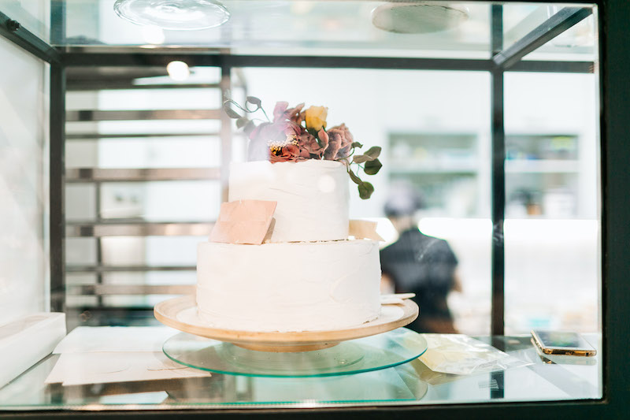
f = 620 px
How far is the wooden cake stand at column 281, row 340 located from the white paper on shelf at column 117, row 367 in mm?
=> Approx. 222 mm.
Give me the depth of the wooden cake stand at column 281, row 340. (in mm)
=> Approx. 706 mm.
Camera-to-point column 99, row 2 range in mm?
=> Approx. 786 mm.
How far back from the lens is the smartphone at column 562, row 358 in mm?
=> Approx. 795 mm.
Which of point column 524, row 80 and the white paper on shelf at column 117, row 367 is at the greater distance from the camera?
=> Point column 524, row 80.
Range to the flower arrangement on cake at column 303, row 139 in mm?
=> Approx. 812 mm.
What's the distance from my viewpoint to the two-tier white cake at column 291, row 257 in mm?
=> Approx. 737 mm.
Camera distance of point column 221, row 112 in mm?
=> Approx. 923 mm.
